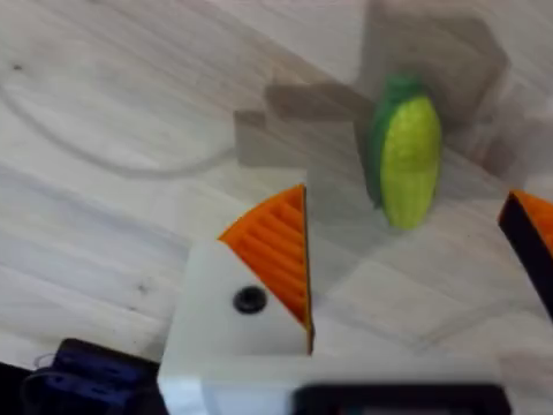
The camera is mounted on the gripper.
In this picture, how far from the camera is the surface at (536, 38)? In centimetres, please. A rough figure will do.
19 cm
Depth reading at the surface at (532, 165)? In centimetres, please. A rough figure will do.
23 cm
Could you estimate how far the surface at (336, 146) is from the camera? In centimetres, please. A rough figure will do.
23 cm
Camera distance of the surface at (507, 274)? In centimetres, please. A rough figure will do.
26 cm
At what distance from the camera does the surface at (145, 118) appear? In centimetres, please. A rough figure will do.
23 cm
How far away does the surface at (536, 81) sit from the point where this was shot? In centimetres, please. A rough figure will do.
20 cm
Let me know the depth of the surface at (281, 170). In centimetres, please. A rough figure will do.
24 cm
